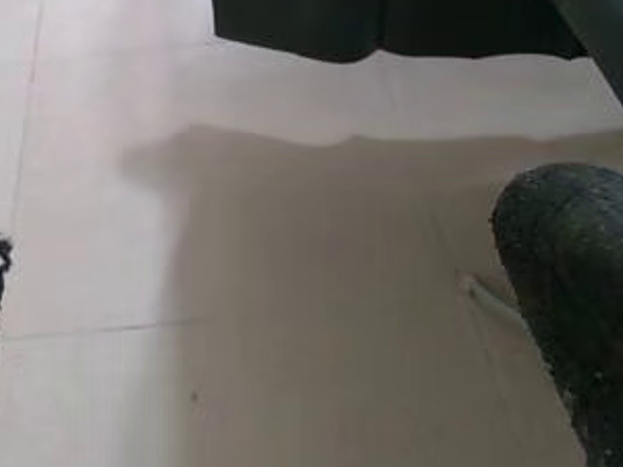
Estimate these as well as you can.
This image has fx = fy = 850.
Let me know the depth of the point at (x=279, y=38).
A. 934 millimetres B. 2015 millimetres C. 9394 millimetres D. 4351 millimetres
A
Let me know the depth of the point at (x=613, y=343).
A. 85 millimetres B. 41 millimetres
A
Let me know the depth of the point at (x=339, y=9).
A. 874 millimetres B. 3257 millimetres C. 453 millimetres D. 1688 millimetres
A
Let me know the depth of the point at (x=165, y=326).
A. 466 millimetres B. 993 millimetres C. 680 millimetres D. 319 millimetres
B
